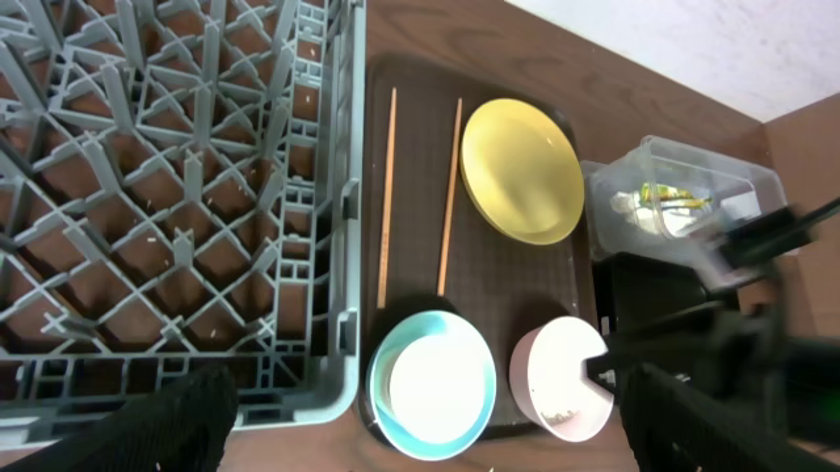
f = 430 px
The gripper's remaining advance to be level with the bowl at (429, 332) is 22.7cm.
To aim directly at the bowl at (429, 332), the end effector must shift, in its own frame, down.
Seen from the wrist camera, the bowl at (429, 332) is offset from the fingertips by 0.6cm to the right.
